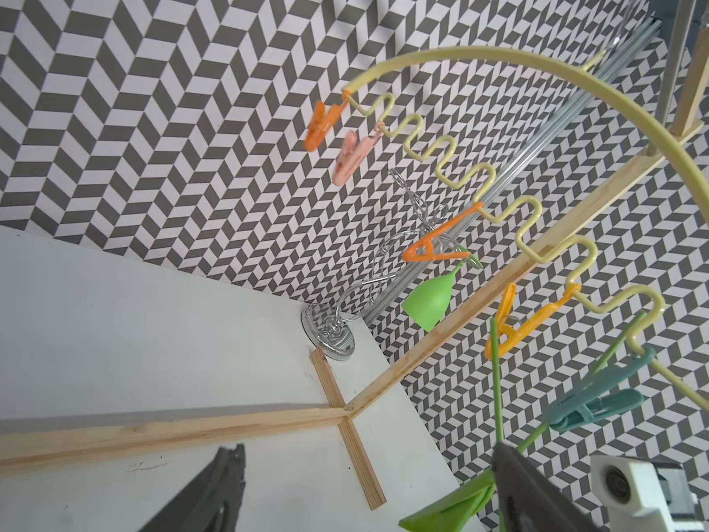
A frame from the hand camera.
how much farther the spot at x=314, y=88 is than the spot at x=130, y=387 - 11.1 centimetres.
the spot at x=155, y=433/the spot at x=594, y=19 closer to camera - The spot at x=155, y=433.
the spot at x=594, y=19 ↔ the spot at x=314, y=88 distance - 54.9 centimetres.
